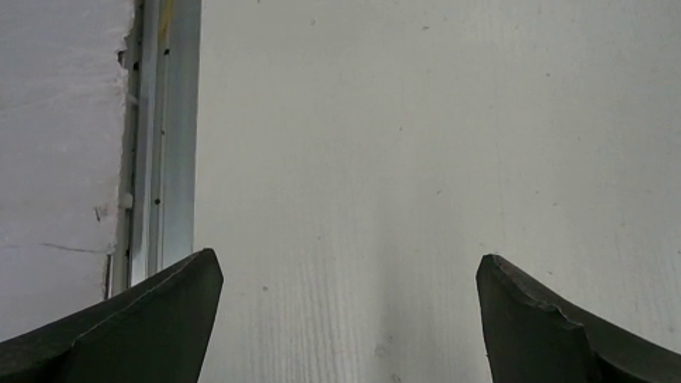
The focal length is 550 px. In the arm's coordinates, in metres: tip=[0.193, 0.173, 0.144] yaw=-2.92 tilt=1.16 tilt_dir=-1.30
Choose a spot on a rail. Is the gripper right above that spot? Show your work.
Rail: pixel (173, 72)
Spot straight below the gripper: (386, 309)
Error right in the picture ≈ -0.129 m
Error up in the picture ≈ 0.141 m
Picture right, in the arm's axes = (cos(yaw), sin(yaw)) = (cos(-2.92), sin(-2.92)) = (-0.976, -0.220)
Picture up, in the arm's axes = (-sin(yaw), cos(yaw)) = (0.220, -0.976)
Move = error right * picture right + error up * picture up = -0.129 * (-0.976, -0.220) + 0.141 * (0.220, -0.976) = (0.157, -0.109) m
Goal = tip + move = (0.193, 0.173) + (0.157, -0.109) = (0.350, 0.064) m
Length of the move = sqrt(0.157^2 + (-0.109)^2) = 0.191 m
Lined up (within 0.02 m)? 0.191 >= 0.02, so no
